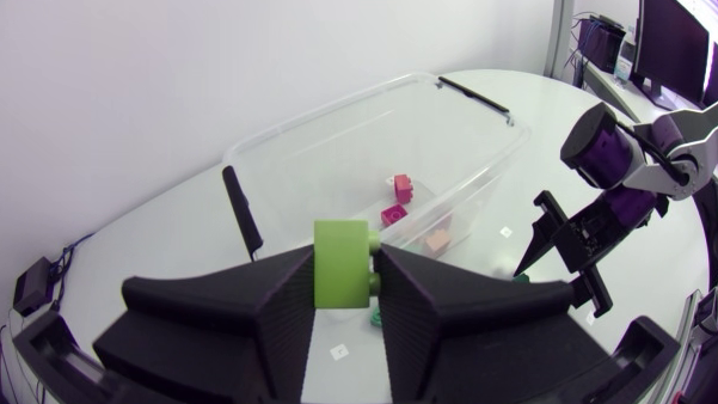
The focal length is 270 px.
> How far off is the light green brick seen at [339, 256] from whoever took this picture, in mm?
93 mm
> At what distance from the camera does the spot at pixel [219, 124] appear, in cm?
49.8 cm
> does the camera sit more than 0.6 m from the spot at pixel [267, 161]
no
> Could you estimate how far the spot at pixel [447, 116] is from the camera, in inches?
13.1 in
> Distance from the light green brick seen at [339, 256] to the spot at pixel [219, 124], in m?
0.527 m
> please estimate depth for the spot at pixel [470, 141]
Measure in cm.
31.9 cm
